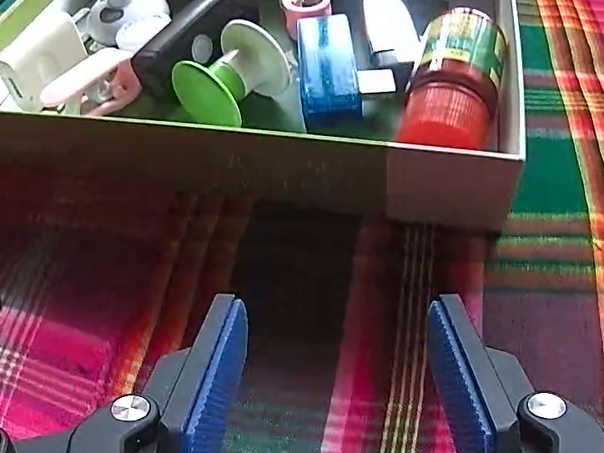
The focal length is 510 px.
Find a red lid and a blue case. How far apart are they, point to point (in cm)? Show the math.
Red lid: pixel (444, 115), depth ≈ 15.1 cm
Blue case: pixel (328, 70), depth ≈ 18.6 cm
Difference across the image ≈ 4.1 cm
Depth difference = 18.6 − 15.1 = 3.5 cm
Total distance = √(difference across the image² + depth difference²) = √(4.1² + 3.5²) = 5.4 cm
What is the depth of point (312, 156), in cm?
14.5
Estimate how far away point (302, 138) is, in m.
0.14
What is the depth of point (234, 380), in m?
0.10
